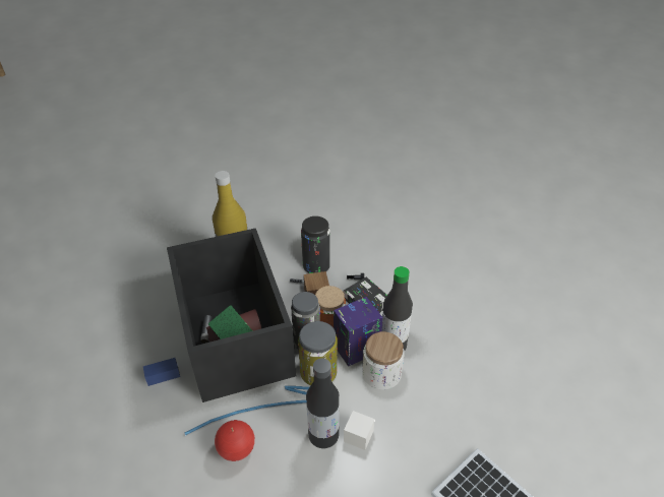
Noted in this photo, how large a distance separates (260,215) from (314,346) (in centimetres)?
58.4

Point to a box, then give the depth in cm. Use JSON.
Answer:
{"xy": [355, 328], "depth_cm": 119.5}

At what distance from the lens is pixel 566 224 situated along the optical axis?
1610mm

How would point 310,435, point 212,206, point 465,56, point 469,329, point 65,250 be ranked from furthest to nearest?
1. point 465,56
2. point 212,206
3. point 65,250
4. point 469,329
5. point 310,435

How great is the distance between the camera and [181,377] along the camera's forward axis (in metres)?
1.253

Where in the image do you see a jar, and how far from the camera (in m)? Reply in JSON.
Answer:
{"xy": [315, 348], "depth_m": 1.147}

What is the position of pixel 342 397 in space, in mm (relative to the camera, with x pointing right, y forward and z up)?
(21, 1216, -309)

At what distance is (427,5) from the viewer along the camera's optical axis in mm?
2687

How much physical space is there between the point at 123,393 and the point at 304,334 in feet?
1.326

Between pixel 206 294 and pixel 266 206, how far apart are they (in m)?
0.356

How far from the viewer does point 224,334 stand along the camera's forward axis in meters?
1.208

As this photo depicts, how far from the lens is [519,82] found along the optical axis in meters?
2.175

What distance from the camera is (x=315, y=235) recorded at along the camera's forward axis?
1378mm

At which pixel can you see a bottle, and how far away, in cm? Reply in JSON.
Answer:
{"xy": [398, 307], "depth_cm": 119.3}

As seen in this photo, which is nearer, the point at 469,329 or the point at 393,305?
the point at 393,305

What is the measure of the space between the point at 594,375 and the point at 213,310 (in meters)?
0.856

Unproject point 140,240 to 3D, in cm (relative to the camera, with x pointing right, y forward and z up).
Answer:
(-50.4, 156.6, 2.1)

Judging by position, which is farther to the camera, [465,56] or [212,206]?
[465,56]

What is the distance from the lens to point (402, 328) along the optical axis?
1233 millimetres

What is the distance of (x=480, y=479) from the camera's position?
1.074 metres
